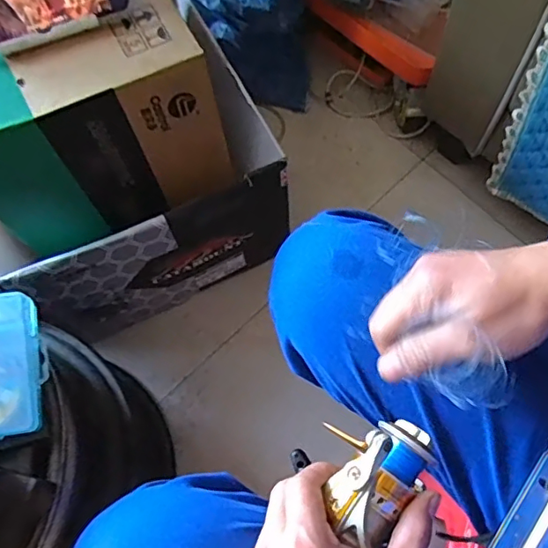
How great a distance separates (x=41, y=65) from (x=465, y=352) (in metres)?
0.493

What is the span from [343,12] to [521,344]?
766 mm

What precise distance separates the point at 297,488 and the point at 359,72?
92.1cm

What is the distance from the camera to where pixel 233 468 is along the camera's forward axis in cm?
79.6

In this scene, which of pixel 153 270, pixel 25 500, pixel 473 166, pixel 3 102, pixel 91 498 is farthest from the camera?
pixel 473 166

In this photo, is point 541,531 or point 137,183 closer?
point 541,531

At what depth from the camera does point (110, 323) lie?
2.719ft

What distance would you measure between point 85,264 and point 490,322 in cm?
52.4

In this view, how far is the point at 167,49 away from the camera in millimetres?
581

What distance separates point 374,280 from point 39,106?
37.4cm

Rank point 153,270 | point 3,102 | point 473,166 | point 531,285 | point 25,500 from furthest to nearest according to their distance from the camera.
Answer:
point 473,166 → point 153,270 → point 3,102 → point 25,500 → point 531,285

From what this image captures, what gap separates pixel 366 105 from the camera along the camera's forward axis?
1038mm

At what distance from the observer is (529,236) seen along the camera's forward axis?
3.085ft

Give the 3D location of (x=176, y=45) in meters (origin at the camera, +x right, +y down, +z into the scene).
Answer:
(-0.094, -0.226, 0.583)

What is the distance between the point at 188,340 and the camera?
0.876m

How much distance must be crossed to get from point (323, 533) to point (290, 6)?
0.873 m

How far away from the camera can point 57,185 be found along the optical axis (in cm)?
63.3

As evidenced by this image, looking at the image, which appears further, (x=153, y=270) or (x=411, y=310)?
(x=153, y=270)

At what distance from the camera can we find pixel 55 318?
0.777 m

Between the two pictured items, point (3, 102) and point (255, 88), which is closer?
point (3, 102)

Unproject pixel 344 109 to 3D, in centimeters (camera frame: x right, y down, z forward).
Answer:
(13.4, -30.1, 103.8)

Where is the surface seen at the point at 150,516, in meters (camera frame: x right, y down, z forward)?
(-0.079, 0.156, 0.343)

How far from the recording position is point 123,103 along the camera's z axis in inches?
23.06
